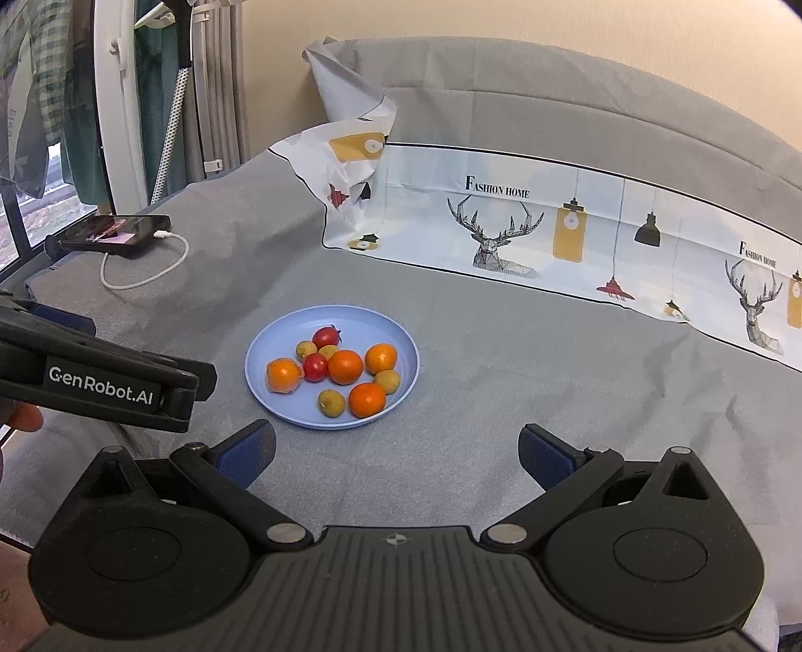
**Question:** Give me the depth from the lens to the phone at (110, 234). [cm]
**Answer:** 33.0 cm

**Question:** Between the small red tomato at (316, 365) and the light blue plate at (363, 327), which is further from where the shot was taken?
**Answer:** the light blue plate

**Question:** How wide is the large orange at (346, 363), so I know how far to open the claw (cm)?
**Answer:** 3.7 cm

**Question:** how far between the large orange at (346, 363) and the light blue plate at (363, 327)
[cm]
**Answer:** 9.2 cm

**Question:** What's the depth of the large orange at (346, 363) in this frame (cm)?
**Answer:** 39.5 cm

